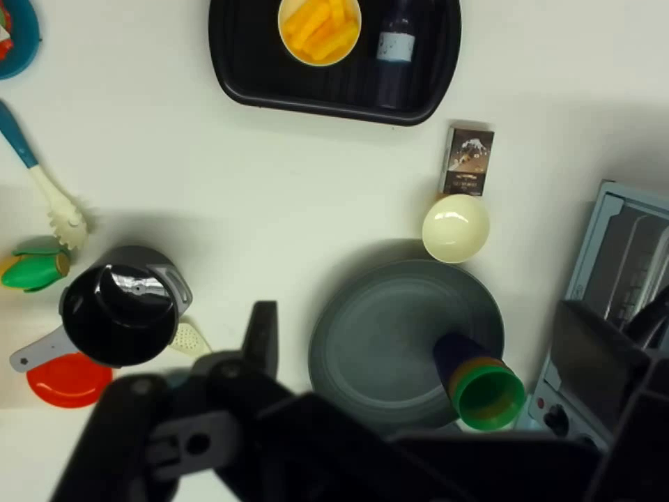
Prompt: camera distance: the black tray @ <332, 109> less than the spot at pixel <352, 467>? Write 1 for yes and 0 for no.
Response: 0

Prompt: The grey plate @ <381, 335> and the spot at pixel <127, 444>: which of them is farther from the lens?
Response: grey plate @ <381, 335>

Prompt: please estimate depth for the small box @ <467, 160>
In centimeters, please. Digits only.
Response: 59.4

Prompt: Which one is closer to the lens, the spot at pixel <545, 412> or the spot at pixel <277, 133>, in this image?
Response: spot at pixel <277, 133>

Prompt: The spot at pixel <545, 412> from the black tray @ <332, 109>, distance? In centimeters, please. Digits only.
Response: 47.0

Prompt: Please report the distance between the lens and the white bowl @ <319, 31>. In centimeters, please. Digits only.
Response: 51.2

Prompt: How far off is the black pot @ <121, 314> from whoever took this picture? In centimeters, please. Digits only.
Response: 58.9

